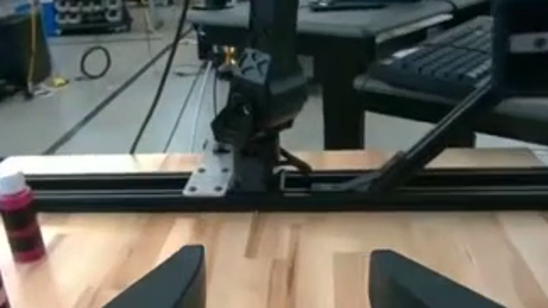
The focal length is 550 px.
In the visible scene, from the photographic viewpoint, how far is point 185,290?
0.084 m

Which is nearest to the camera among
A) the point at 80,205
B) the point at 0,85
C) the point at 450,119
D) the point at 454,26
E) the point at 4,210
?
the point at 4,210

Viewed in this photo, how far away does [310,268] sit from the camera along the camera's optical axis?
52.3 centimetres

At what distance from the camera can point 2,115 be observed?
3.758 meters

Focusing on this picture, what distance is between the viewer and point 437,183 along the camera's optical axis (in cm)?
65.7

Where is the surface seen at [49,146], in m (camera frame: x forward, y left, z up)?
(3.221, 1.356, 0.045)

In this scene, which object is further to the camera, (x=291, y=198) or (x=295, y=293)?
(x=291, y=198)

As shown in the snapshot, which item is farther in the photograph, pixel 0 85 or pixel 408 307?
pixel 0 85

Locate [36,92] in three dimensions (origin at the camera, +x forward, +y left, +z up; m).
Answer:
(4.246, 1.893, 0.489)

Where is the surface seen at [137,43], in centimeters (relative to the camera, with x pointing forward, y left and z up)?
(543.6, 137.0, 110.3)

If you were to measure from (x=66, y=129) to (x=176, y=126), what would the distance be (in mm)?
732

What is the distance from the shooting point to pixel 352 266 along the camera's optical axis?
523mm

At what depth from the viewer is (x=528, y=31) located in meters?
0.306

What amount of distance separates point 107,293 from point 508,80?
0.377m

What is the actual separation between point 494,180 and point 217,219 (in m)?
0.326

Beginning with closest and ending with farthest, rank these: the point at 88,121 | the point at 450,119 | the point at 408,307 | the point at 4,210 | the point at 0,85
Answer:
the point at 408,307
the point at 4,210
the point at 450,119
the point at 88,121
the point at 0,85

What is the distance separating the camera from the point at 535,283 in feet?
1.607

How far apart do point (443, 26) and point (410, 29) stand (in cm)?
13.3

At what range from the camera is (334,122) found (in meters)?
0.959

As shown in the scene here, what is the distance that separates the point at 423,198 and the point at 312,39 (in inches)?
15.93

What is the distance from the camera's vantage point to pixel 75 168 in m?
0.746

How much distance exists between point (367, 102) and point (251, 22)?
1.232 ft

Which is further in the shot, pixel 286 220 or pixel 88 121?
pixel 88 121
